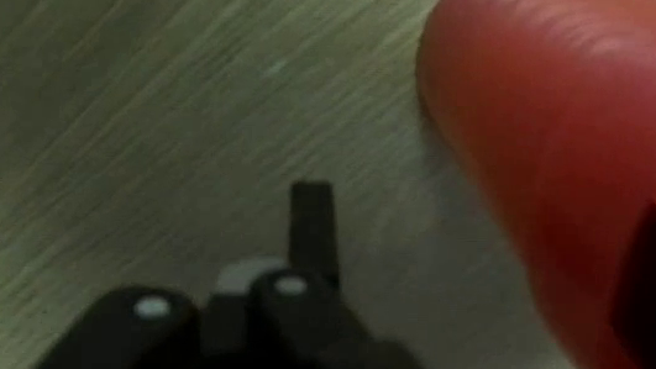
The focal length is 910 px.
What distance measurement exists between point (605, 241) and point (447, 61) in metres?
0.080

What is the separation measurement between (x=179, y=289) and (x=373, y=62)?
7.6 cm

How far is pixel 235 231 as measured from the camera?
229 mm

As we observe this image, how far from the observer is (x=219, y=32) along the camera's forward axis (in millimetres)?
207

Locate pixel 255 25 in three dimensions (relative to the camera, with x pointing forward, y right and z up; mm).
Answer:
(209, -17, 37)

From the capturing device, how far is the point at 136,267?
0.227 meters

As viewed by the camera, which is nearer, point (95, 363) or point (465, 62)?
point (95, 363)

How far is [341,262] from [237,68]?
61mm

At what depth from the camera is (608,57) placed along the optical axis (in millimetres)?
136

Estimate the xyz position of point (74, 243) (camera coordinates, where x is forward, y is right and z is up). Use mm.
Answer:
(220, -62, -15)

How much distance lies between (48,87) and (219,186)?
4.8 centimetres

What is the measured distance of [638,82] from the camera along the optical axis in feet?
0.418

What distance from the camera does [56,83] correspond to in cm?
20.3

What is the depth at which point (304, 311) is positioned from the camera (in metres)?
0.119

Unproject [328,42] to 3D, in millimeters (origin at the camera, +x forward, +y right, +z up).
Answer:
(214, 0, 34)

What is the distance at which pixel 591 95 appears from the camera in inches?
5.27

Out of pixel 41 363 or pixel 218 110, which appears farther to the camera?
pixel 218 110

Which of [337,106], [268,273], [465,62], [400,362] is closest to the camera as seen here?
[400,362]

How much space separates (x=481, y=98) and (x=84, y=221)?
0.338 feet

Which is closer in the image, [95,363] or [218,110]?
[95,363]

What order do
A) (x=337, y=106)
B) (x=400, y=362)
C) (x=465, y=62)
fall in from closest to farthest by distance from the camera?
(x=400, y=362), (x=465, y=62), (x=337, y=106)

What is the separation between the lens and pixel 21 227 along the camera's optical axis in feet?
0.707
